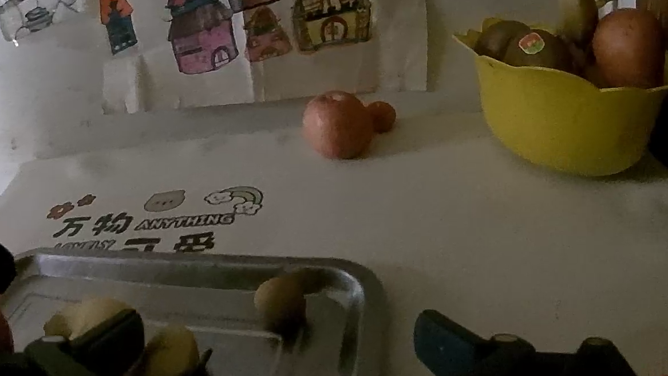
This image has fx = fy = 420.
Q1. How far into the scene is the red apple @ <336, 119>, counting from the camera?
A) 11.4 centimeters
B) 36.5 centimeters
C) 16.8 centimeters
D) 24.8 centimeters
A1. B

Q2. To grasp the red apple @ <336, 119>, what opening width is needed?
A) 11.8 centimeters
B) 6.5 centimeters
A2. B

